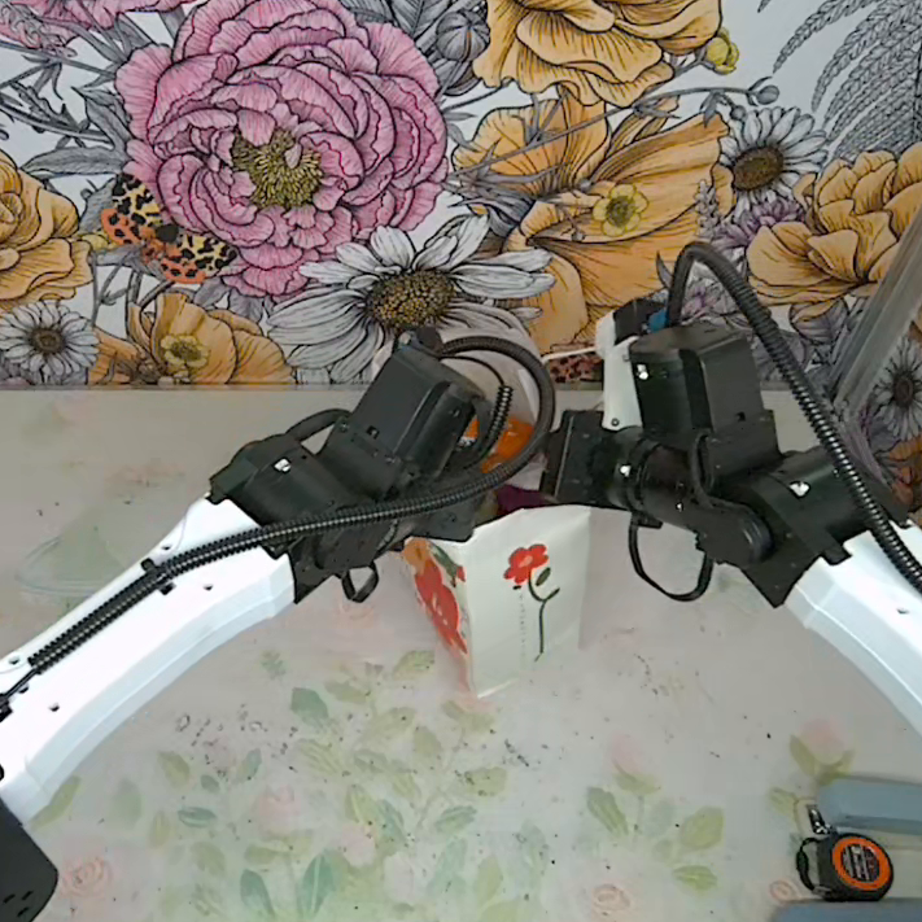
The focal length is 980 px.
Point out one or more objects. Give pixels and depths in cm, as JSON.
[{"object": "black orange tape measure", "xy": [847, 866], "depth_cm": 83.4}]
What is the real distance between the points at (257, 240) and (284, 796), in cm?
59.1
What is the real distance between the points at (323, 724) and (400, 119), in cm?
60.6
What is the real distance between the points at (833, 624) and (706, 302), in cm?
75.1
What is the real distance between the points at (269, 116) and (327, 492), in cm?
59.3
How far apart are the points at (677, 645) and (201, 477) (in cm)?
55.3
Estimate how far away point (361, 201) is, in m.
1.061
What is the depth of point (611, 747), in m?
0.938
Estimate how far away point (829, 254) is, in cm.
113.8
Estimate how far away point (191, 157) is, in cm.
102.1
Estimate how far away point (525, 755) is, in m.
0.932
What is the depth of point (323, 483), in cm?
53.3
